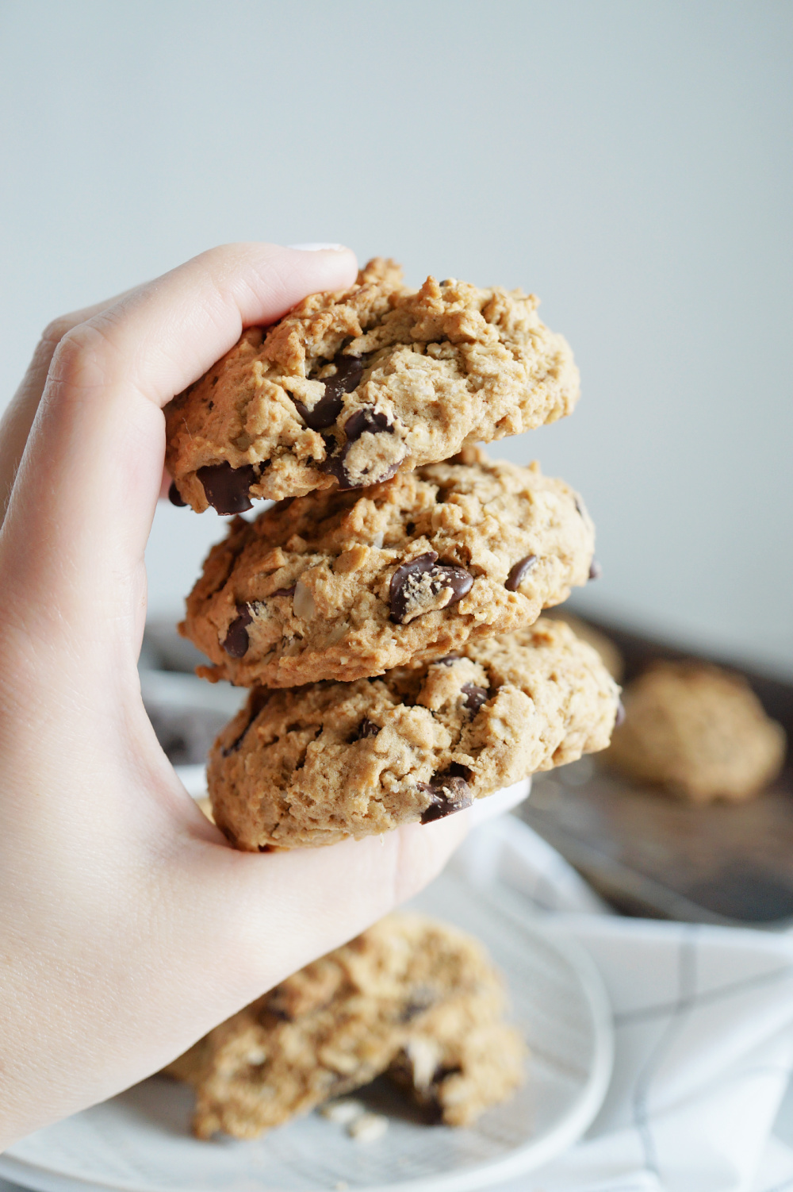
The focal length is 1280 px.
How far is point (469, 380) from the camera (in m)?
0.210
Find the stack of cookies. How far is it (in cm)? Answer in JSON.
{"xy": [385, 559], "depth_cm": 21.4}
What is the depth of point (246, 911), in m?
0.224
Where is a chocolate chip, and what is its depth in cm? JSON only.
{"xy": [434, 586], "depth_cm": 20.7}
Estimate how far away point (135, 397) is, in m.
0.199
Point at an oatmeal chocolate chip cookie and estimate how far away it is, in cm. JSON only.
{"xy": [365, 390], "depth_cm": 20.7}
